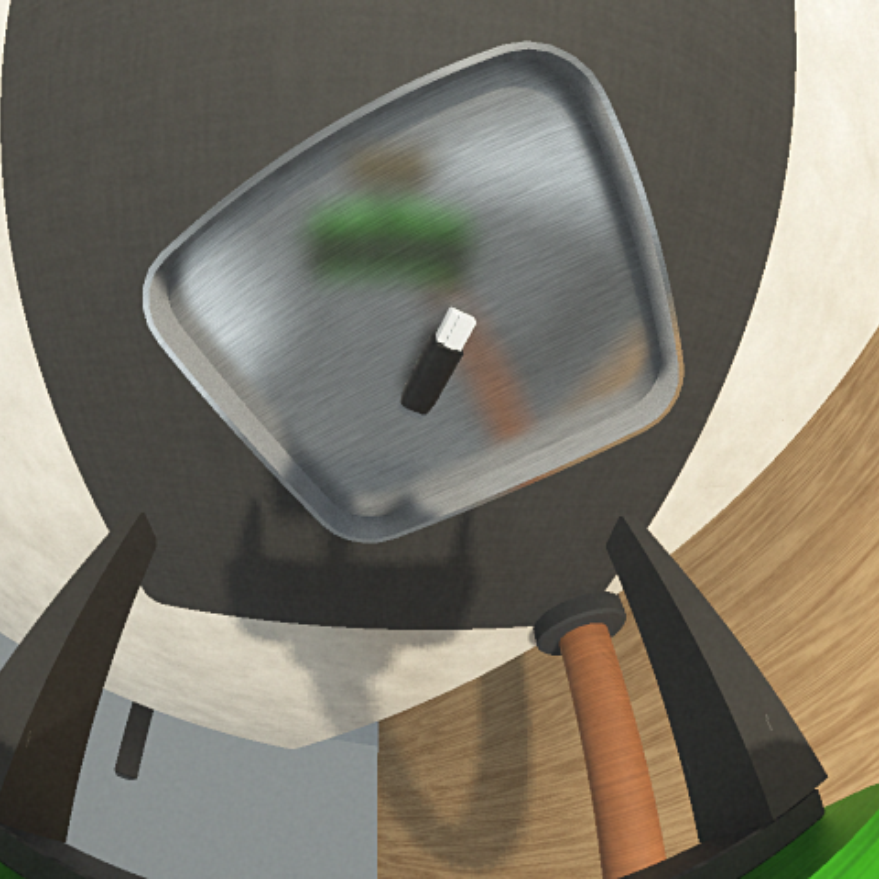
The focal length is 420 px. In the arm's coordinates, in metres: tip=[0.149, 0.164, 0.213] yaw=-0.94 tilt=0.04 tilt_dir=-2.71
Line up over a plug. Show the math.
Plug: at (436, 363)
Spot straight below the gripper: (386, 333)
Gap right in the image ≈ 0.022 m
Gap up in the image ≈ -0.009 m
Image right, in the arm's axes = (cos(yaw), sin(yaw)) = (cos(-0.94), sin(-0.94)) = (0.590, -0.808)
Image up, in the arm's axes = (-sin(yaw), cos(yaw)) = (0.808, 0.590)
Move = gap right * image right + gap up * image up = 0.022 * (0.590, -0.808) + (-0.009) * (0.808, 0.590) = (0.006, -0.023) m
Goal = tip + move = (0.149, 0.164) + (0.006, -0.023) = (0.155, 0.141) m
Length of the move = sqrt(0.006^2 + (-0.023)^2) = 0.024 m
Lined up before moving (within 0.02 m)? 0.024 >= 0.02, so no
